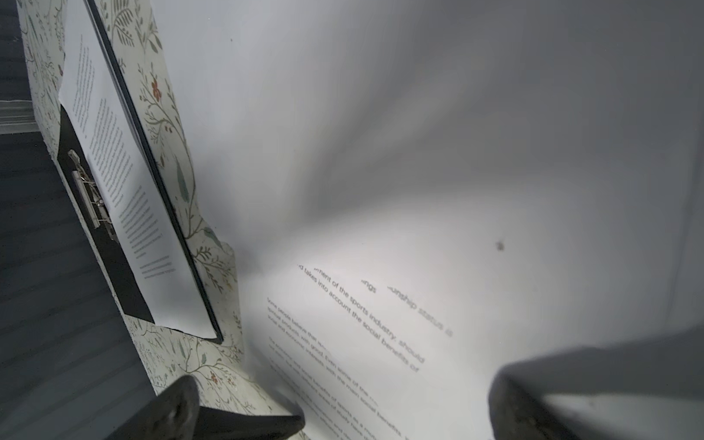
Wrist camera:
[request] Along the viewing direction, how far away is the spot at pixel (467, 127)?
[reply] 7.8 centimeters.
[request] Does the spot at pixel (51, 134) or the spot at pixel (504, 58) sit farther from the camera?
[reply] The spot at pixel (51, 134).
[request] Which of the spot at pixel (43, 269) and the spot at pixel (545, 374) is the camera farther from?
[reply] The spot at pixel (43, 269).
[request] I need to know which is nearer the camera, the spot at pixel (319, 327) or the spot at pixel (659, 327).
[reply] The spot at pixel (659, 327).
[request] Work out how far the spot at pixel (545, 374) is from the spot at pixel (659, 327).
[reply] 2.9 centimeters.
